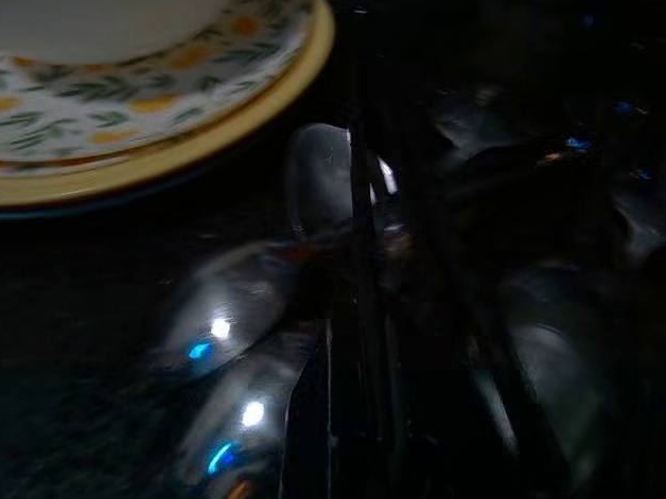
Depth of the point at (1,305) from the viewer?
approx. 143 millimeters
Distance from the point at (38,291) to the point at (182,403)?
approx. 78 millimeters
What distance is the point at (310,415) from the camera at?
approx. 70 millimeters
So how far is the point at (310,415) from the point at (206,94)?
approx. 135 millimeters
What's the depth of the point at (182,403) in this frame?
approx. 106 millimeters
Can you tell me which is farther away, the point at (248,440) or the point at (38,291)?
the point at (38,291)
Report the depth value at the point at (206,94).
approx. 163 millimeters
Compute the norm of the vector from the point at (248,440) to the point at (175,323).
approx. 38 millimeters
